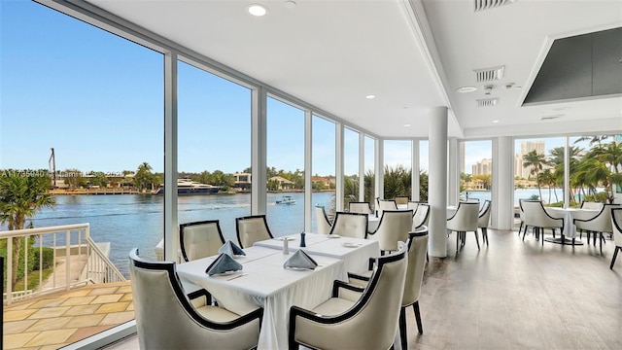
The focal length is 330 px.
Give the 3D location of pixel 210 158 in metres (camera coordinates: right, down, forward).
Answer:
(-1.26, -0.20, 4.07)

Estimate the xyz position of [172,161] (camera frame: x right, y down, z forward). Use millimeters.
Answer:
(-1393, -132, 3277)

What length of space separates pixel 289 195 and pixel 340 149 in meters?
2.06

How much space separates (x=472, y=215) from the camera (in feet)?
21.2

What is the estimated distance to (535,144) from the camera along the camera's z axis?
29.1 ft

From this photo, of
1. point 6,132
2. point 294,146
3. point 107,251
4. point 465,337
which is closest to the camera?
point 6,132

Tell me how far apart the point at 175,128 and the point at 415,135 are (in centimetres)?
766

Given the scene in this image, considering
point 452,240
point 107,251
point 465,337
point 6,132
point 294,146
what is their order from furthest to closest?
point 452,240, point 294,146, point 107,251, point 465,337, point 6,132

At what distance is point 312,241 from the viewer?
3.58 metres

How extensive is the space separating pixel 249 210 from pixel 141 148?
5.74ft

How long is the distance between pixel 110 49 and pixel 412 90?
3839mm

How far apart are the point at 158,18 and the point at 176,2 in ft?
1.23

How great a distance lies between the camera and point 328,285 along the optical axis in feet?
8.52

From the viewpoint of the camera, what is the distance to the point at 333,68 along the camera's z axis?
3912 millimetres

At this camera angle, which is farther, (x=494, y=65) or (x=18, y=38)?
(x=494, y=65)

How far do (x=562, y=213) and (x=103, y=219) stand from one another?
8303 mm

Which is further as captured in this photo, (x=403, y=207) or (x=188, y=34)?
(x=403, y=207)

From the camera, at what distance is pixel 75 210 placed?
2846mm

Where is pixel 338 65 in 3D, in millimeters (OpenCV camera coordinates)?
(324, -1279, 3811)

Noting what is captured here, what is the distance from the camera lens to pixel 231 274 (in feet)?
7.72

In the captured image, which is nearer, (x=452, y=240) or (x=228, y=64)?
(x=228, y=64)

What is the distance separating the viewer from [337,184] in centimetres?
727

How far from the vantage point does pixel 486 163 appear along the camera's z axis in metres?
9.46
